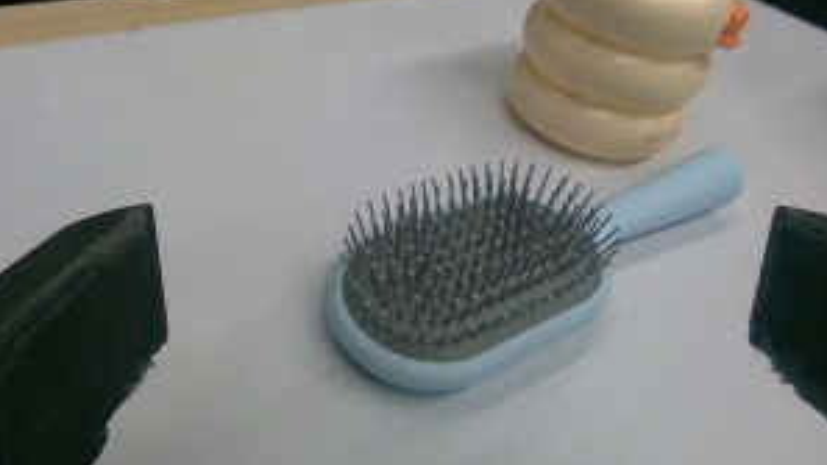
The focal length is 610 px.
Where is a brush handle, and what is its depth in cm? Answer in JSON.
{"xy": [697, 185], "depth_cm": 29.4}
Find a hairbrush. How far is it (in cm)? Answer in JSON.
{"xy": [471, 268], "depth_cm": 21.2}
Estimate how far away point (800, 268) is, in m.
0.082
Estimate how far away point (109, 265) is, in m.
0.072
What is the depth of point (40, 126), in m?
0.275
